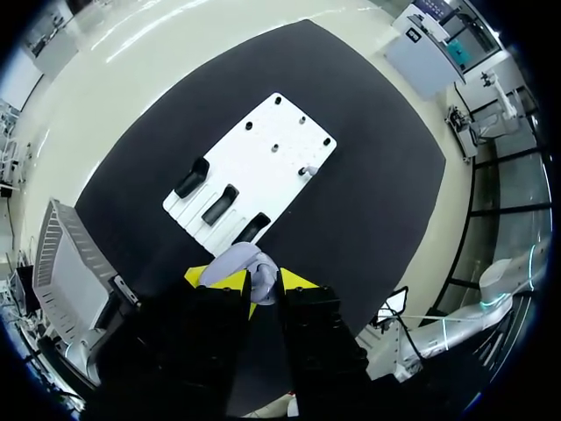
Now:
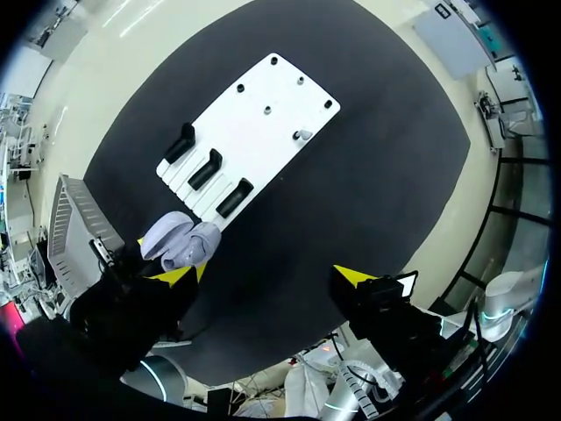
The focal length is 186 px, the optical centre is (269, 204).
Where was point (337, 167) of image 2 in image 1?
[338, 199]
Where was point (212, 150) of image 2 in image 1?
[229, 185]
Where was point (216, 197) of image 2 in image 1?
[229, 232]
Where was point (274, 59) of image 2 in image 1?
[278, 98]
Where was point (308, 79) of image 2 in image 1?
[308, 119]
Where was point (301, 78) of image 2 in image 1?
[303, 118]
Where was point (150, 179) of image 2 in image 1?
[154, 213]
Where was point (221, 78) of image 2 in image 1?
[228, 114]
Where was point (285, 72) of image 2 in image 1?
[288, 111]
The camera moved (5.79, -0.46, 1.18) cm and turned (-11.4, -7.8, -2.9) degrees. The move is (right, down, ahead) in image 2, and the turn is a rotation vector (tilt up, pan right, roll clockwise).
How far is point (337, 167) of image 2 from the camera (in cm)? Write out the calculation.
Same point in image 1: (338, 199)
Lens distortion: small
Corrected for the turn = (338, 199) rotated by (11.4, 7.8, 2.9) degrees = (372, 164)
Disparity in x = 372 - 337 = 35 px
Pixels from centre = 372 - 269 = 103 px
Depth = (focal length × move right - pixels from centre × move ahead) / disparity = (186 × 5.79 - 103 × 1.18) / 35 = (1076.94 - 121.54) / 35 = 955.4 / 35 = 27.3 cm
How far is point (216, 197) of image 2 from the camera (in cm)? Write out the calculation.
Same point in image 1: (229, 232)
Lens distortion: small
Corrected for the turn = (229, 232) rotated by (11.4, 7.8, 2.9) degrees = (255, 193)
Disparity in x = 255 - 216 = 39 px
Pixels from centre = 255 - 269 = -14 px
Depth = (focal length × move right - pixels from centre × move ahead) / disparity = (186 × 5.79 - (-14) × 1.18) / 39 = (1076.94 - (-16.52)) / 39 = 1093.46 / 39 = 28.0 cm
